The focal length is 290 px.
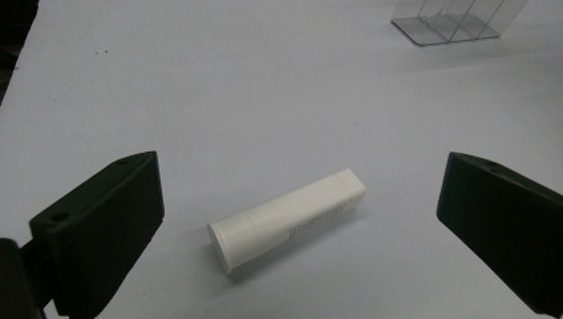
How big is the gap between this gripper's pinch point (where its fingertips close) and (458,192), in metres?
0.051

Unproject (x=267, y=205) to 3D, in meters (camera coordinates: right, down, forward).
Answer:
(-0.007, 0.025, 0.154)

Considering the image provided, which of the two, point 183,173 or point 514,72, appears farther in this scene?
point 514,72

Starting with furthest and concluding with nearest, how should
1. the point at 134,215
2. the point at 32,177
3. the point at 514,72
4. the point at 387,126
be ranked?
the point at 514,72, the point at 387,126, the point at 32,177, the point at 134,215

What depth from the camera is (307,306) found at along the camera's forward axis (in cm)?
14.6

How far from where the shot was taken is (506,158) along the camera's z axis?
0.737 feet

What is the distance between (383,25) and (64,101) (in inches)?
12.87

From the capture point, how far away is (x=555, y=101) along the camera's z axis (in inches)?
11.02

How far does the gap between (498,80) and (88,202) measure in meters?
0.364

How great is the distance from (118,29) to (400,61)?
0.916ft

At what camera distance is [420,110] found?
0.249m

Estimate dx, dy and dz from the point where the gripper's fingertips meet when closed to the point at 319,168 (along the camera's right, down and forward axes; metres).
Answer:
(0.016, 0.000, 0.087)

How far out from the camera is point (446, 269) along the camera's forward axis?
0.542ft

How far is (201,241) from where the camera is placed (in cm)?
16.0

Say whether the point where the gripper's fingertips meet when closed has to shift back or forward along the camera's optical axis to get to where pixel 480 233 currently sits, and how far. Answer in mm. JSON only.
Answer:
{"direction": "back", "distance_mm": 34}

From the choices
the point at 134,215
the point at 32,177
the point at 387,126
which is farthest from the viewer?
the point at 387,126

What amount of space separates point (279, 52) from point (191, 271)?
0.213m

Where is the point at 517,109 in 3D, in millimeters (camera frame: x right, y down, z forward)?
(221, -46, 266)

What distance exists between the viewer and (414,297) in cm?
15.4

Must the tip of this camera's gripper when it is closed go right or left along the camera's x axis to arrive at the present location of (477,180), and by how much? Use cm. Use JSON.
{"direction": "right", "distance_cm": 4.4}

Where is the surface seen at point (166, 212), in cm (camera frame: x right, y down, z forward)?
(-6.6, 3.1, 16.8)

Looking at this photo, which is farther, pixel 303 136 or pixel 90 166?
pixel 303 136

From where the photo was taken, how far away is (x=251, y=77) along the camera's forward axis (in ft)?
0.825

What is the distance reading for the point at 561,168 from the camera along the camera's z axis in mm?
224

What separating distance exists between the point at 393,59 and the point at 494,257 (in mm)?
261

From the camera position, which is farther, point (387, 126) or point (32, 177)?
point (387, 126)

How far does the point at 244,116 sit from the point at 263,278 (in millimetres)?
120
